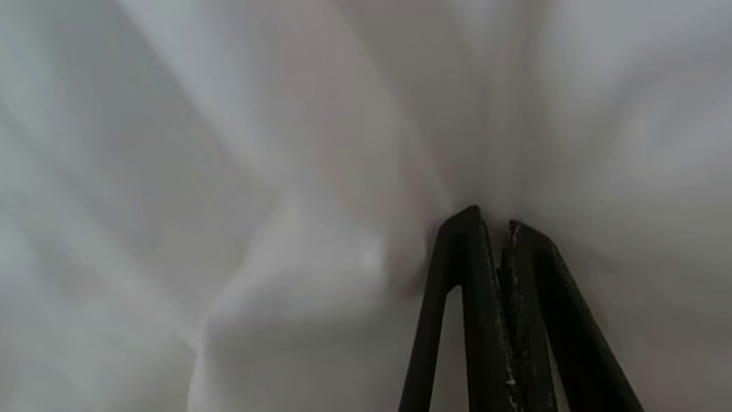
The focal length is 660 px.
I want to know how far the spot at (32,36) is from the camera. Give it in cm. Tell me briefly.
The spot at (32,36) has a depth from the camera of 10.9 centimeters.

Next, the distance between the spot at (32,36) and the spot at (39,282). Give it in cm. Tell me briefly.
The spot at (32,36) and the spot at (39,282) sit about 3.9 centimeters from each other.

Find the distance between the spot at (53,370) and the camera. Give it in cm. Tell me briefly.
The distance between the lens and the spot at (53,370) is 12.1 centimeters.

